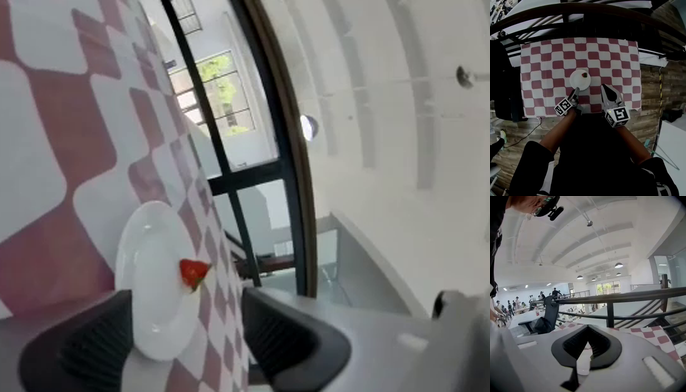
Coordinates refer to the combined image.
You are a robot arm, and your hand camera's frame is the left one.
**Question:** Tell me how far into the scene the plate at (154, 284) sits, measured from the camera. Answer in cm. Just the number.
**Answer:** 15.3

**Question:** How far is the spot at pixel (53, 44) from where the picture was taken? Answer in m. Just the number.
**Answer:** 0.071

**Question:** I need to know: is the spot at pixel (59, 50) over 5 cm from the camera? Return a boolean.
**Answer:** true

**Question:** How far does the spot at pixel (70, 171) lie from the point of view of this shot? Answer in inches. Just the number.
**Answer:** 3.4

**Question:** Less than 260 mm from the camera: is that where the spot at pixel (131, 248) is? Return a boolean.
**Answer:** true

